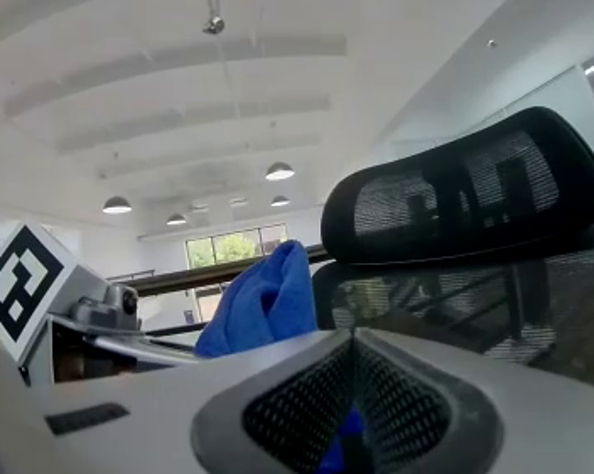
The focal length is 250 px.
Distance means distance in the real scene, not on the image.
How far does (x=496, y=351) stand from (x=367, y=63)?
350.9 centimetres

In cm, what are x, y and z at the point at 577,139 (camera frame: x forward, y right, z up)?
(12.9, 24.2, 8.2)

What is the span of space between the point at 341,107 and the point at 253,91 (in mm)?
1525

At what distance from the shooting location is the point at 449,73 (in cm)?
162.5

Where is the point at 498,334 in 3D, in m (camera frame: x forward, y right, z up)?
(0.236, 0.230, -0.124)

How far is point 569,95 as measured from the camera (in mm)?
1628

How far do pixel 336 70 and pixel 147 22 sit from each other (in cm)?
274.5

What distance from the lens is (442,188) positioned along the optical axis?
0.290 m

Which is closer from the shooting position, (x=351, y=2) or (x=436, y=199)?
(x=436, y=199)

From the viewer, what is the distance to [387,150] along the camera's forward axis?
3.703 m

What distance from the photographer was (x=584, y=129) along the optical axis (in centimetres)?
157.6

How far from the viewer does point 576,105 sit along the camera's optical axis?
158.7 centimetres

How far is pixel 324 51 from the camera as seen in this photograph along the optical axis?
123.12 inches

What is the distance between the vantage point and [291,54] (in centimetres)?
310.2

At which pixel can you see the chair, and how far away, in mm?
[517,267], 223 mm

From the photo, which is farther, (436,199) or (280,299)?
(436,199)

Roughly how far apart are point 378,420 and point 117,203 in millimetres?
5460

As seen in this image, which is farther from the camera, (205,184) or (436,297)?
(205,184)
